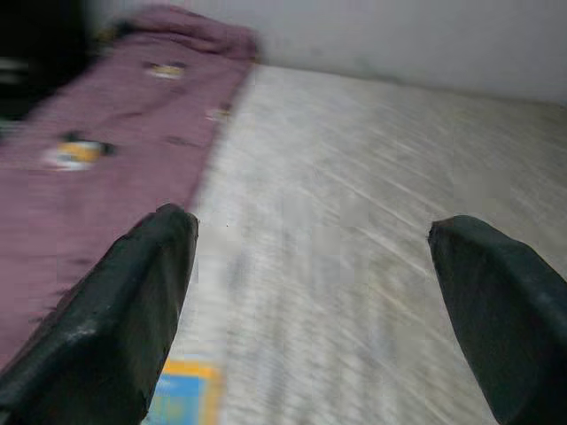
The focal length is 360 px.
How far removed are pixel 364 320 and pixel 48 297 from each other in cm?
43.1

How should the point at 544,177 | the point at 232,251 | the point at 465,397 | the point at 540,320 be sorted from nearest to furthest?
1. the point at 540,320
2. the point at 465,397
3. the point at 232,251
4. the point at 544,177

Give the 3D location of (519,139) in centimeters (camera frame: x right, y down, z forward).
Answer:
(72.3, -21.2, 110.8)

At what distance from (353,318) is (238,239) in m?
0.23

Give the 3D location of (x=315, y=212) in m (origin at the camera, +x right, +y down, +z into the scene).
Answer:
(0.060, 0.009, 0.700)

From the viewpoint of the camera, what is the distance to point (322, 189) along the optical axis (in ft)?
2.49

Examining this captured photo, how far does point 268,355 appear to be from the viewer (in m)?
0.47

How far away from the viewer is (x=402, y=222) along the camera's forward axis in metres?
0.71

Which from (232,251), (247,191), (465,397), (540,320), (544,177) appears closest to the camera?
(540,320)

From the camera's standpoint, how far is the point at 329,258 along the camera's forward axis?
610 mm

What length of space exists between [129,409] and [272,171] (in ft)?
2.41

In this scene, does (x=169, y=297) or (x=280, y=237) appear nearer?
(x=169, y=297)

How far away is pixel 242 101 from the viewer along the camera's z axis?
40.92 inches

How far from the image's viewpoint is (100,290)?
0.06 m

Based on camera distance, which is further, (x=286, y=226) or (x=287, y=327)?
(x=286, y=226)

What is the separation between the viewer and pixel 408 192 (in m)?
0.80

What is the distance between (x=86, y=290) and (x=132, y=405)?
0.03 meters

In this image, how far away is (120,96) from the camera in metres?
0.92

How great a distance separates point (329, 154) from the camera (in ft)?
2.87

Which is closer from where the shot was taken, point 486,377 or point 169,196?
point 486,377

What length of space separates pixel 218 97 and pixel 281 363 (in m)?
0.74

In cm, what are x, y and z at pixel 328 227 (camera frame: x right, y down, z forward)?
(8.1, 3.7, 67.0)

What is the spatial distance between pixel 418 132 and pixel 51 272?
944 mm
